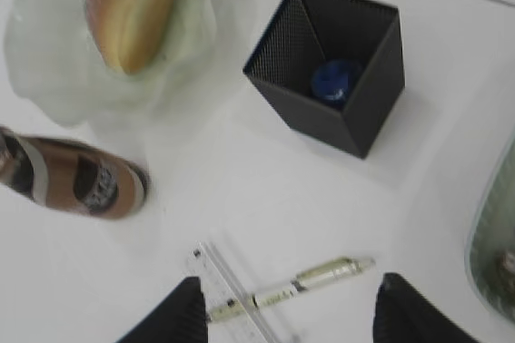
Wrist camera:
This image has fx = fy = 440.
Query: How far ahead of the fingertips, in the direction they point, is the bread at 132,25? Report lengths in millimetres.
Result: Roughly 313 mm.
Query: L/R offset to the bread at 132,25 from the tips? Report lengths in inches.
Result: Looks like 5.0 in to the left.
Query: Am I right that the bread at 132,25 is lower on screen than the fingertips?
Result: No.
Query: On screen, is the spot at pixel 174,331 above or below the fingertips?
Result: The spot at pixel 174,331 appears below the fingertips in the image.
